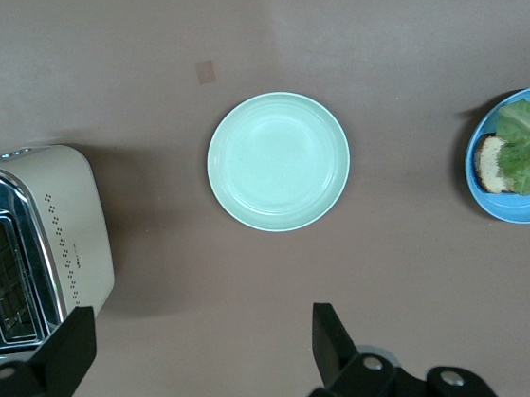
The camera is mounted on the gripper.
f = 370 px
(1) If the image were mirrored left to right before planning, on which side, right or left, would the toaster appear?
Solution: right
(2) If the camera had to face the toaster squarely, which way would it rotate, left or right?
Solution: left
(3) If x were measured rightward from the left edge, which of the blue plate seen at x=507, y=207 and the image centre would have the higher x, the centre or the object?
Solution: the object
